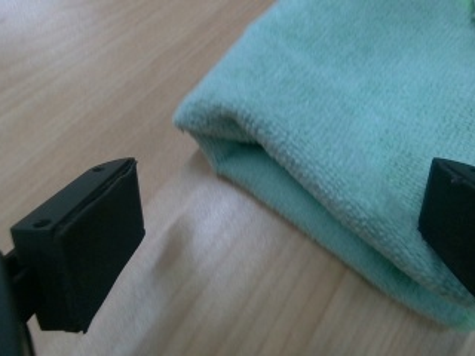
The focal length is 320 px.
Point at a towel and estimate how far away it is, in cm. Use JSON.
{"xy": [358, 88], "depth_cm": 11.2}
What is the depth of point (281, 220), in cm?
12.2
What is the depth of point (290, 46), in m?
0.10
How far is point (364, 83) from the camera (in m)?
0.11
